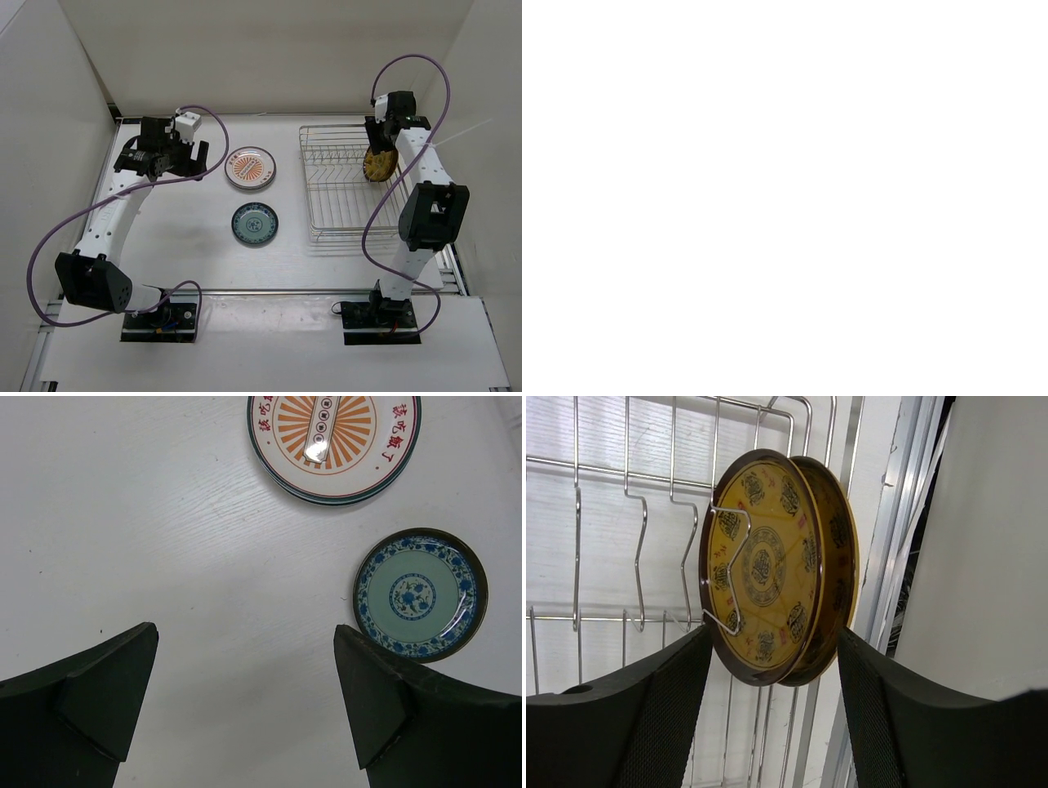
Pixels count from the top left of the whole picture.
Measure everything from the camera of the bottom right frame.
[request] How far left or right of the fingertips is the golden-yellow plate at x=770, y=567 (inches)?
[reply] 0.2 left
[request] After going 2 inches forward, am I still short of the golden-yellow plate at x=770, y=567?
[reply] Yes
